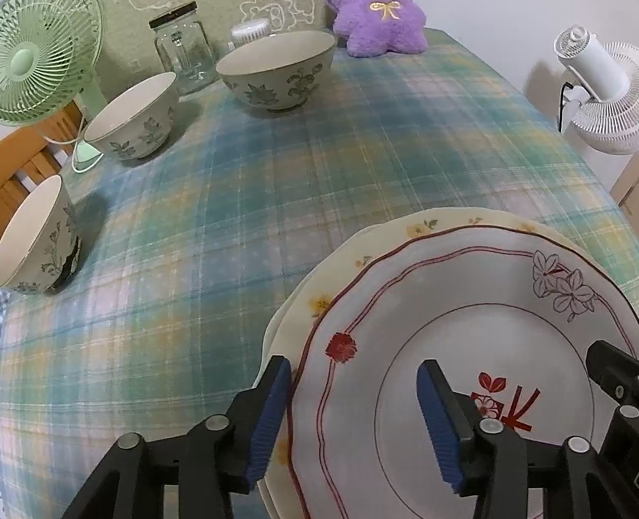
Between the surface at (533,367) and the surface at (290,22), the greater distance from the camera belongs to the surface at (290,22).
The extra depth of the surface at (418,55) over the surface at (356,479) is 10.4 inches.
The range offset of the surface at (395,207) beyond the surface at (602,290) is 4.2 inches.
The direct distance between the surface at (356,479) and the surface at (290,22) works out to 23.9 inches.
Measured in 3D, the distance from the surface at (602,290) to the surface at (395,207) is 5.7 inches.
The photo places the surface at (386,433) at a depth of 4.5 inches.
